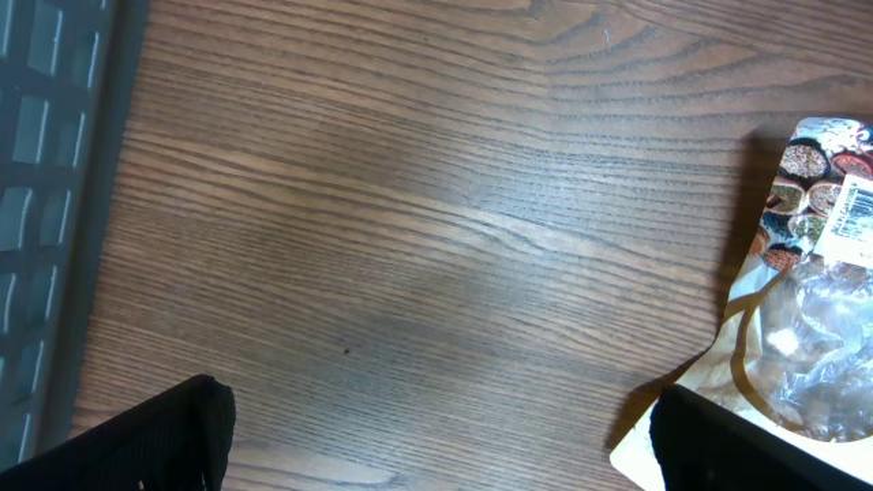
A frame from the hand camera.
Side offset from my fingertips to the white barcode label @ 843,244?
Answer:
Roughly 7.4 in right for the white barcode label @ 843,244.
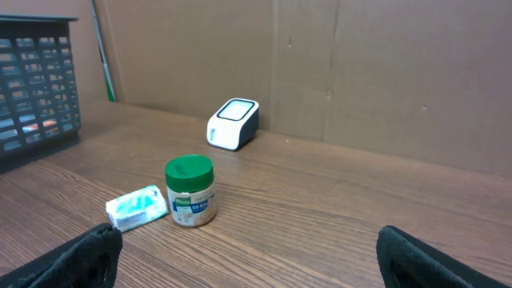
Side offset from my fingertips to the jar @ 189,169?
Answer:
Roughly 3.5 in left for the jar @ 189,169.
